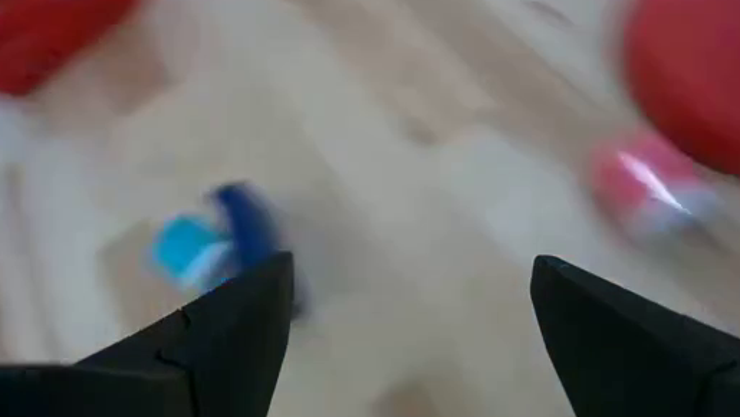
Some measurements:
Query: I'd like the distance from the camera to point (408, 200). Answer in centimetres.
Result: approximately 22.9 cm
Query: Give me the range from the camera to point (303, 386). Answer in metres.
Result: approximately 0.210 m
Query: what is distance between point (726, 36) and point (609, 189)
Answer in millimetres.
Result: approximately 87 mm
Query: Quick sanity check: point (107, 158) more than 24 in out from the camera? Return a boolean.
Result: false
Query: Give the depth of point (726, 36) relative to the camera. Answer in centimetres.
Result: approximately 19.3 cm
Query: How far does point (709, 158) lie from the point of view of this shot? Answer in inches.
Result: approximately 7.5 in
